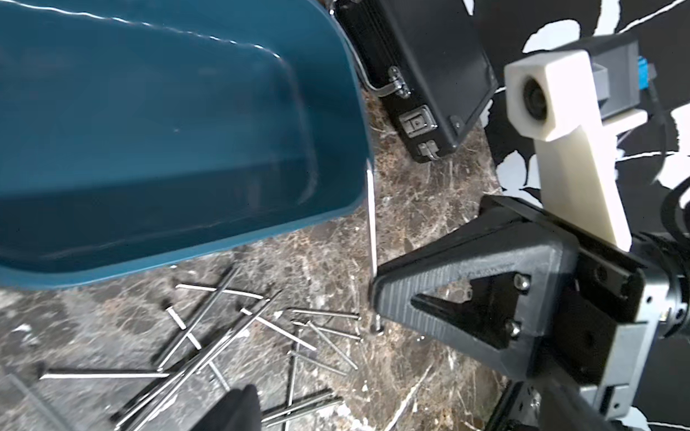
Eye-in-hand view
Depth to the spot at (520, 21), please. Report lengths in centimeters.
about 59.0 centimeters
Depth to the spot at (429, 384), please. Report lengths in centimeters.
about 40.8 centimeters
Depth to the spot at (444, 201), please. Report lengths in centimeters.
about 48.6 centimeters
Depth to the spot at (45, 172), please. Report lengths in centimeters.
about 22.6 centimeters
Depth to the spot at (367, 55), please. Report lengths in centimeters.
about 40.2 centimeters
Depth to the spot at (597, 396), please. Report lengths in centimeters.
about 14.0 centimeters
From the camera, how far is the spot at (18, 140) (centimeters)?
about 22.1 centimeters
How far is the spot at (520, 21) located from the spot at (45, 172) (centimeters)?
about 65.6 centimeters
